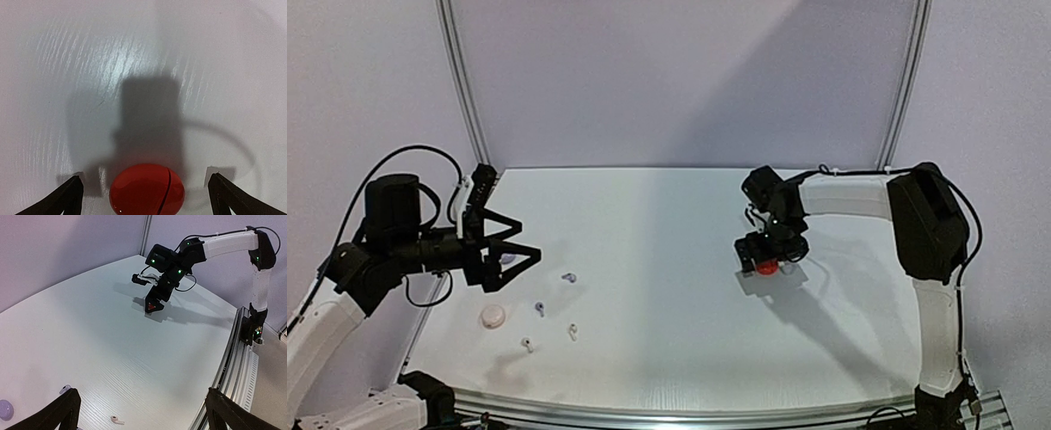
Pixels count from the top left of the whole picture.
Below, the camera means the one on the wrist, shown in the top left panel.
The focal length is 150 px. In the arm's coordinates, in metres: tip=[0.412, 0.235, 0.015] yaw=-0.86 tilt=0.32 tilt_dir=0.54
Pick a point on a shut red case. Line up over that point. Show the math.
Shut red case: at (143, 196)
Where the gripper would land: (146, 185)
Offset right in the picture ~ -0.002 m
Offset up in the picture ~ -0.002 m
Picture right, in the arm's axes = (cos(yaw), sin(yaw)) = (cos(-0.86), sin(-0.86)) = (0.652, -0.758)
Picture up, in the arm's axes = (-sin(yaw), cos(yaw)) = (0.758, 0.652)
Move = offset right * picture right + offset up * picture up = -0.002 * (0.652, -0.758) + (-0.002) * (0.758, 0.652) = (-0.003, 0.000) m
Goal = tip + move = (0.412, 0.235) + (-0.003, 0.000) = (0.409, 0.235) m
Length of the move = sqrt((-0.003)**2 + 0.000**2) = 0.003 m
Already lined up (within 0.02 m)? 0.003 < 0.02, so yes
